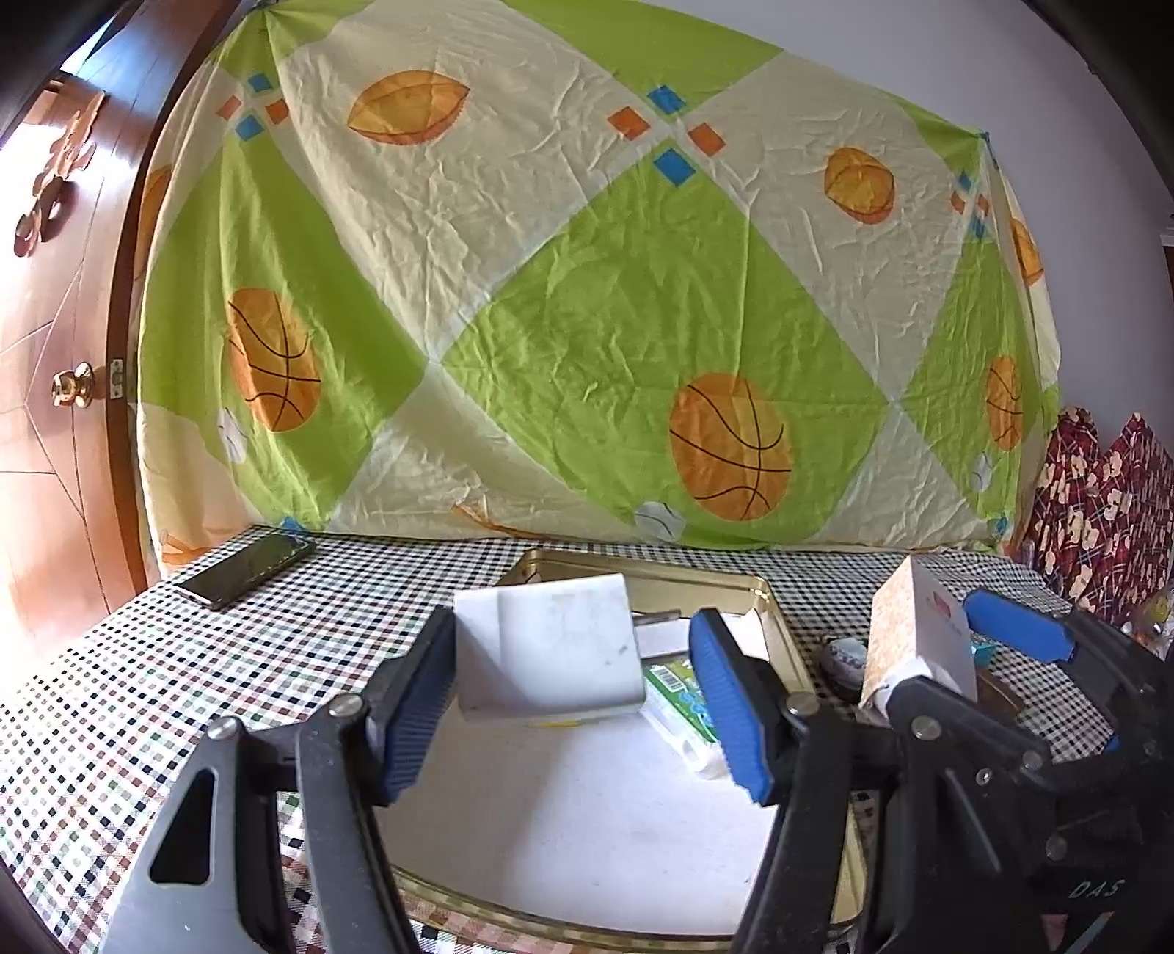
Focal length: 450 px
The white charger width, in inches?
around 1.8 inches
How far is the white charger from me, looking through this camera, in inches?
around 4.2 inches
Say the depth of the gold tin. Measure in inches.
around 12.1 inches
